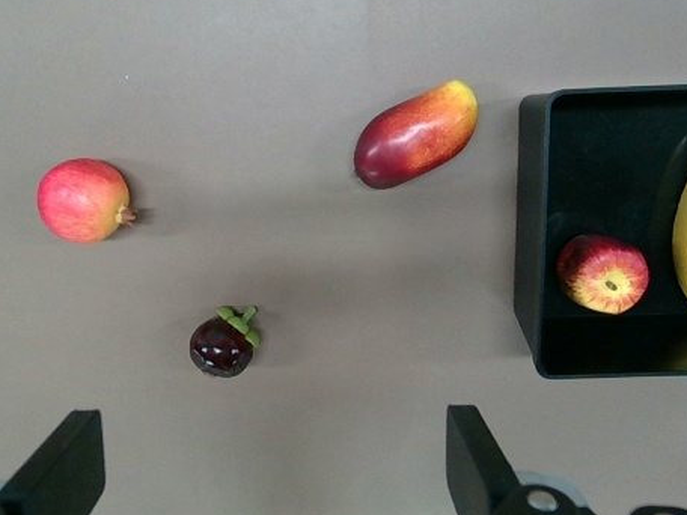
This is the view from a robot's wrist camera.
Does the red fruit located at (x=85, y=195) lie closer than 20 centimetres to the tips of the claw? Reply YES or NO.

NO.

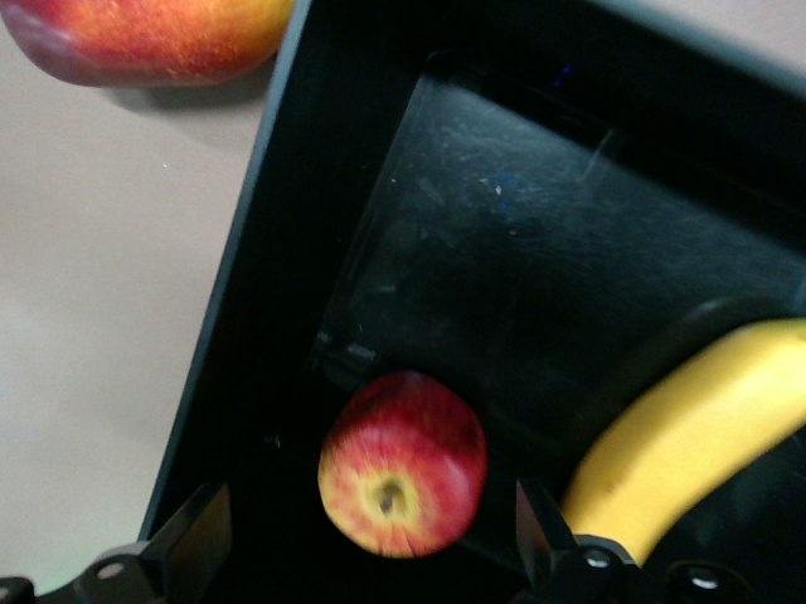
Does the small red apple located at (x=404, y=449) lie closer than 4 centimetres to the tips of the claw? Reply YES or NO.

YES.

